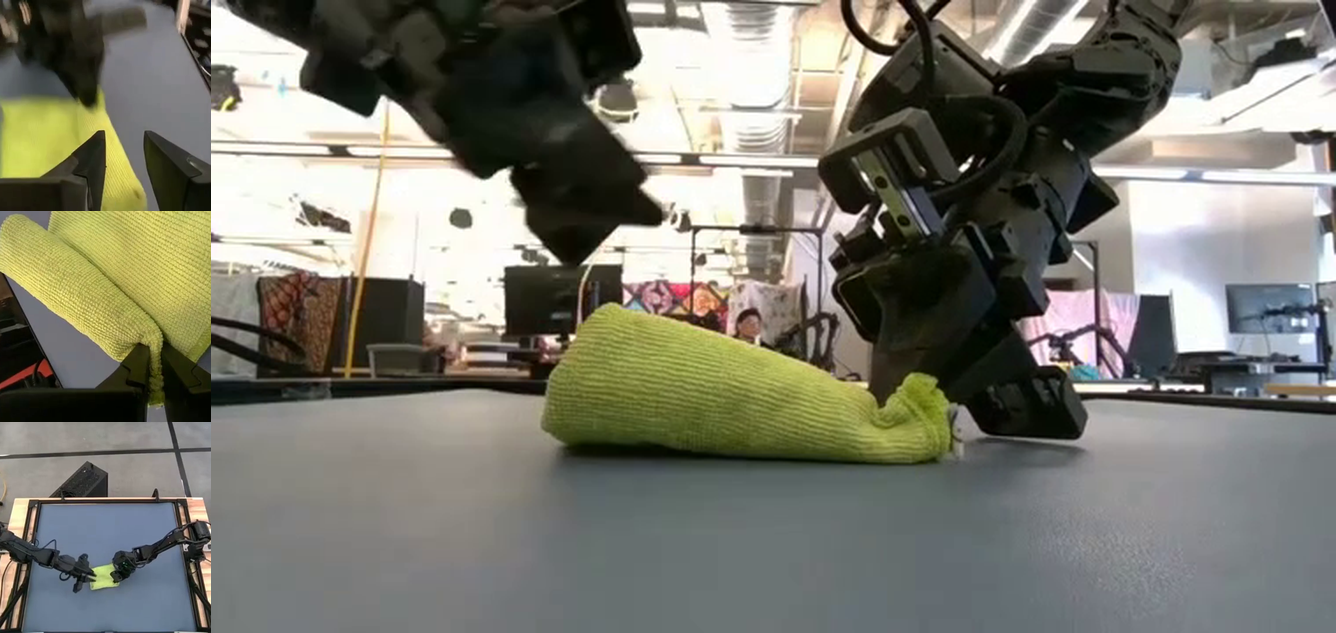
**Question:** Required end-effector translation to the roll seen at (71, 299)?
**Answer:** Left: 49 mm, up: 25 mm, forward: 20 mm.

